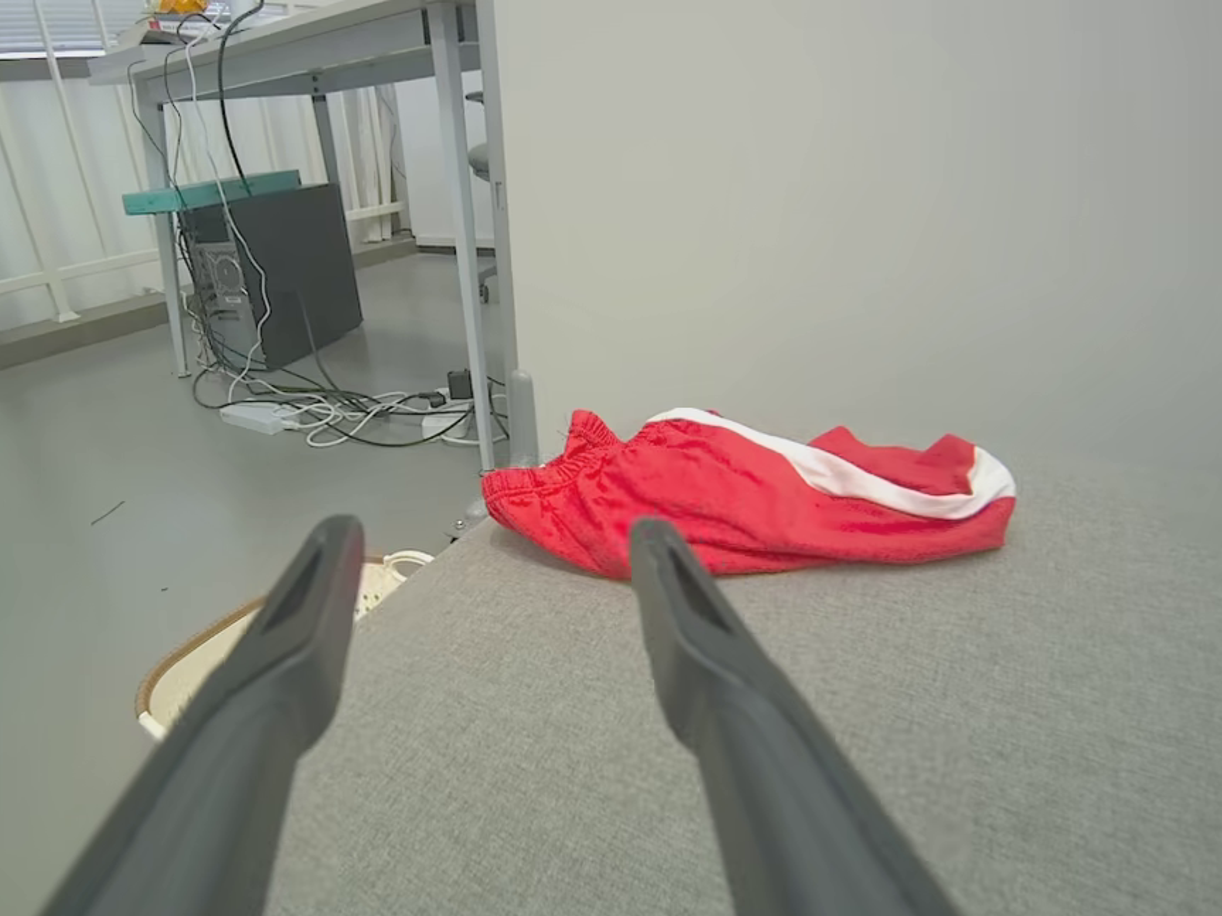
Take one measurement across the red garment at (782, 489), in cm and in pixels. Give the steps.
Actual span ~ 26.8 cm
Endpoints: (486, 497), (1013, 483)
Span in the image = sqrt((1013 - 486)**2 + (497 - 483)**2) = 527 px
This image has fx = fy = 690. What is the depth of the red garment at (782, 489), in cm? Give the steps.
Depth = focal length * actual span / span in the image = 690 * 26.8 / 527 = 35.1 cm
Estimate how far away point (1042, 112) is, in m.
0.583
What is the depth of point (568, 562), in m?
0.378
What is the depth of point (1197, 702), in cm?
23.9
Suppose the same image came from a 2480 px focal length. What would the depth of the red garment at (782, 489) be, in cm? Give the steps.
Depth = focal length * actual span / span in the image = 2480 * 26.8 / 527 = 126.1 cm
